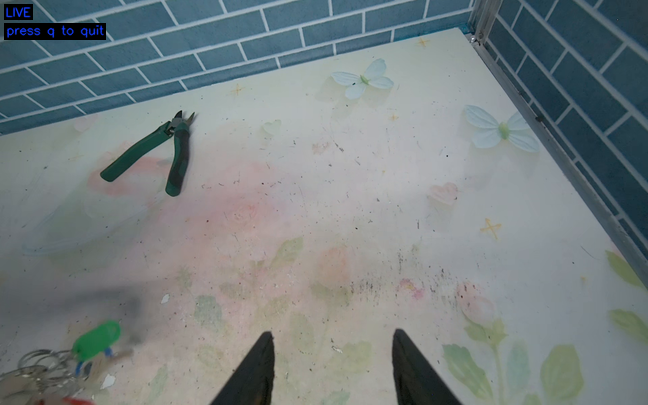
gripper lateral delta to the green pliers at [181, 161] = 0.24 meters left.
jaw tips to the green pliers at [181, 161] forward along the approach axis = 0.31 meters.
